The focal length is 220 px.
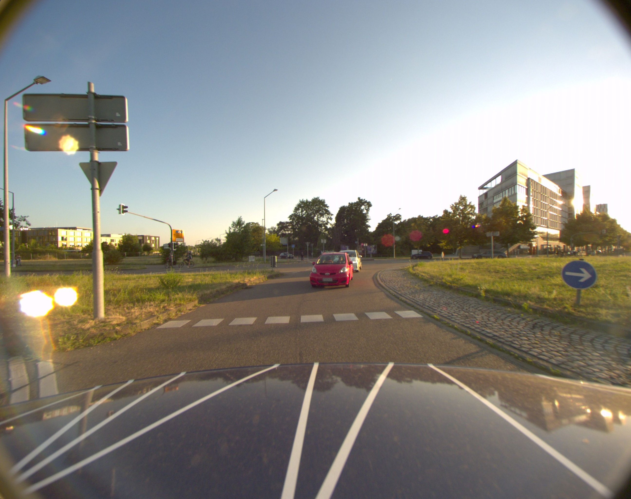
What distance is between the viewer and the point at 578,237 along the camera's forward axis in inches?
1918

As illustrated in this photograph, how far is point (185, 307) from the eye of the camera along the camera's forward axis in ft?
20.7

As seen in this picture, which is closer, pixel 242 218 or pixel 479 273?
pixel 479 273

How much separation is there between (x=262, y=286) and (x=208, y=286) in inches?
91.2

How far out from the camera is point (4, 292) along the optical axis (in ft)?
29.0

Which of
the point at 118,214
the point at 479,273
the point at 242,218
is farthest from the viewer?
the point at 242,218

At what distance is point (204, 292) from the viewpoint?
8.13m

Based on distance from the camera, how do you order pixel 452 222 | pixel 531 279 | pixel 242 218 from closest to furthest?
pixel 531 279 → pixel 242 218 → pixel 452 222

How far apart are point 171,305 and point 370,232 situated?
59.7 m

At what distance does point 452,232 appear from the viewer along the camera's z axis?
45.8 m

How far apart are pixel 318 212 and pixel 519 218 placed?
48.8 meters

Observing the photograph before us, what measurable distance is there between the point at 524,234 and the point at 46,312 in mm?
59700

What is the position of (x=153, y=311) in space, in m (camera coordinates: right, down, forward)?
(-4.22, 1.54, 5.71)

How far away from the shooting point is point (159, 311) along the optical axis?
5767mm

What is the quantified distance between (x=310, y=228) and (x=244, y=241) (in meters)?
43.3

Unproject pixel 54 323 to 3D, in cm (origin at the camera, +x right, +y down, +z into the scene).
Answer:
(-572, 155, 483)

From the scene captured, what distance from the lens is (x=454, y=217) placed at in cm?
4597

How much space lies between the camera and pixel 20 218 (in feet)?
100

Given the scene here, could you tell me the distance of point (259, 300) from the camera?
7595 mm

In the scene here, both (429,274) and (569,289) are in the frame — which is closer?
(569,289)

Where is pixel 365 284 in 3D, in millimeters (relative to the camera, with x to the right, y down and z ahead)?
(2293, 1547, 10530)

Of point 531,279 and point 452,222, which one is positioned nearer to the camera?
point 531,279

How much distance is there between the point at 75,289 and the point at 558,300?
1635cm
